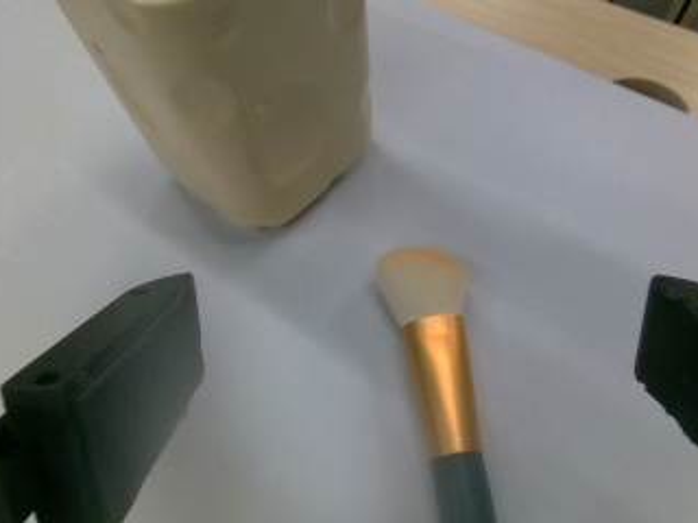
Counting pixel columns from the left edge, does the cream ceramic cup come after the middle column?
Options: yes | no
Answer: no
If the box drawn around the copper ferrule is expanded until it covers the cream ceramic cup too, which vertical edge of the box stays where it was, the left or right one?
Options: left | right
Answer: right
